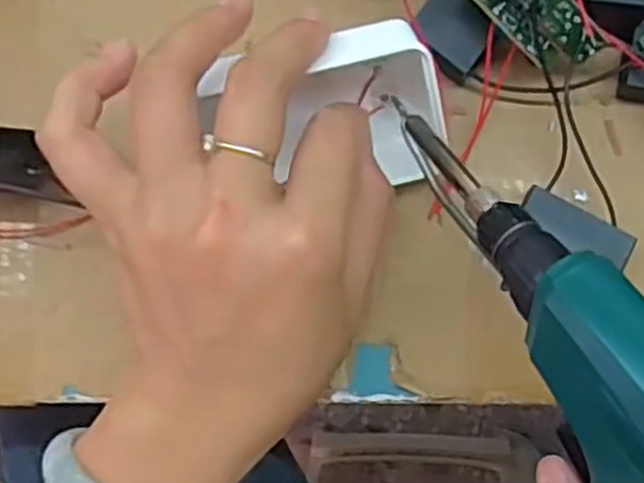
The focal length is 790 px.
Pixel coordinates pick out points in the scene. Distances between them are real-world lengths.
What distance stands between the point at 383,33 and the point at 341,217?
0.077 m

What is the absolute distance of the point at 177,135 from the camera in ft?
0.840

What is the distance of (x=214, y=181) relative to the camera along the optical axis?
251 mm

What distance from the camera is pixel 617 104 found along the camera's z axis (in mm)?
327

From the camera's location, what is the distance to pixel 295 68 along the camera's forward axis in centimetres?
26.5

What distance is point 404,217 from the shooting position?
328mm

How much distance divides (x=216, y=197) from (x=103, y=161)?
42mm

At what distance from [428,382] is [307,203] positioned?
10.9 cm

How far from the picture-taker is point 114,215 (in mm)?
267

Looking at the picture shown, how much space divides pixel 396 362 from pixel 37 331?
0.135m

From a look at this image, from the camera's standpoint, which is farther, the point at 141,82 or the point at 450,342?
the point at 450,342

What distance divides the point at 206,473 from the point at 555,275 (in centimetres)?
13.5

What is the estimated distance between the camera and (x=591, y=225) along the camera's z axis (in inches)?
11.97

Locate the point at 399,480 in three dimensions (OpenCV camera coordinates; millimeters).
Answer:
(102, 320, 1047)

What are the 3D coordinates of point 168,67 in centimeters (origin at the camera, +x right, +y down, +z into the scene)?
(-4.2, -5.0, 26.0)

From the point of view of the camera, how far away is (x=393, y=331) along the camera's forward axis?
12.81 inches

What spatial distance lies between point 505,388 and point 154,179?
6.13 inches

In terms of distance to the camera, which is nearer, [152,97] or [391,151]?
[152,97]

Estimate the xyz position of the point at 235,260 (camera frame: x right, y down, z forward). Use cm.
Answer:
(-2.3, 0.6, 24.5)

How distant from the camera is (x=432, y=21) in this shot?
0.322m
